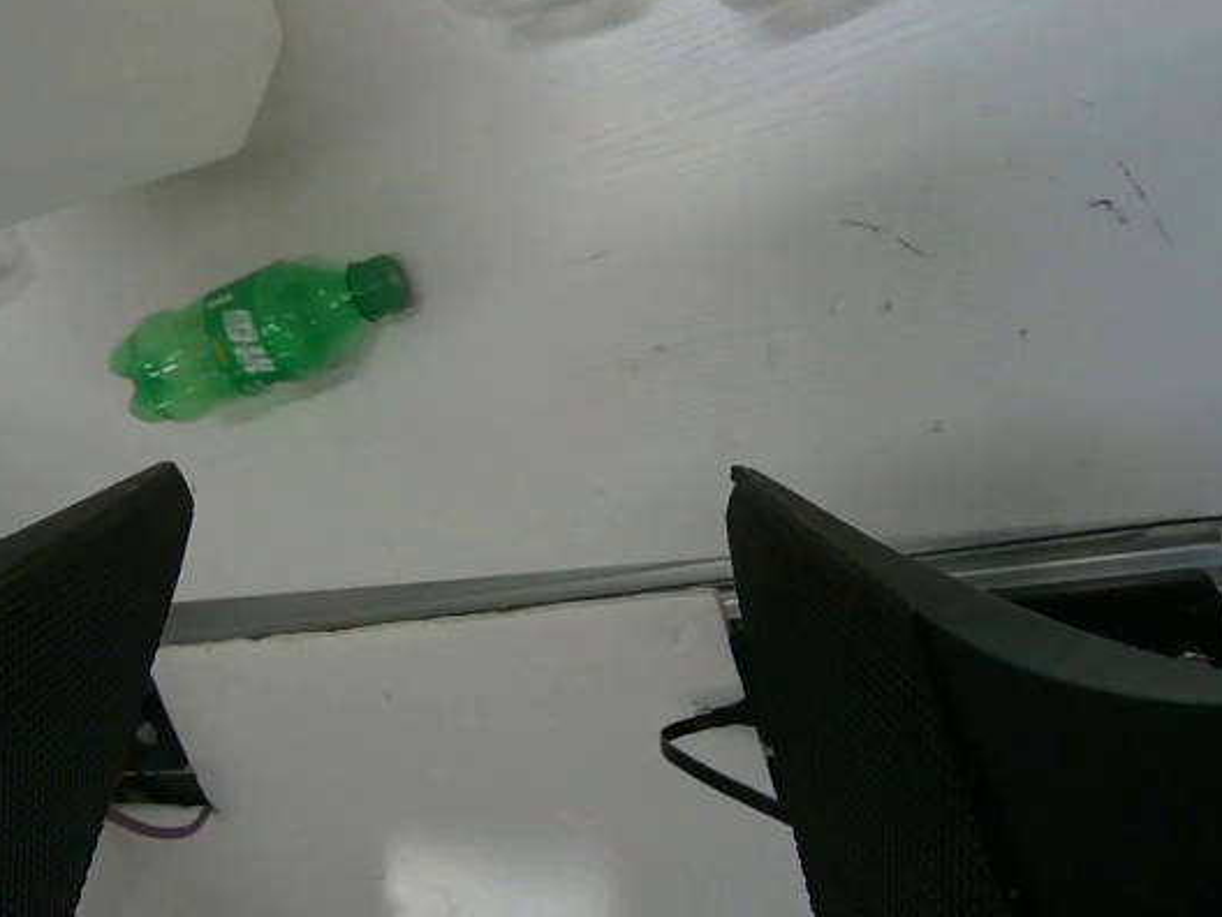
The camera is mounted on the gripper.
Q: Which word should go in the gap of 'in real life, the green cap seen at (378,281) is ___ than the green bottle seen at (285,325)', smaller or bigger?
A: Smaller.
Q: Suppose the green bottle seen at (285,325) and the green cap seen at (378,281) traded containers that were each made to measure. Which would end up with spare room, the green bottle seen at (285,325) or the green cap seen at (378,281)?
A: The green cap.
